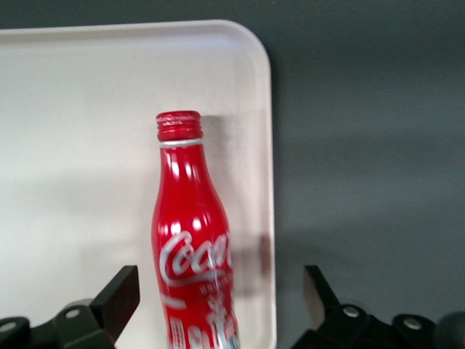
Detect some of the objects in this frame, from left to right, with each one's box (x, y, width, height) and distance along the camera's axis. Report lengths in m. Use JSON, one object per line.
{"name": "white tray", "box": [0, 20, 276, 329], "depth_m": 0.210}
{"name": "red Coca-Cola bottle", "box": [152, 111, 87, 238], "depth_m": 0.159}

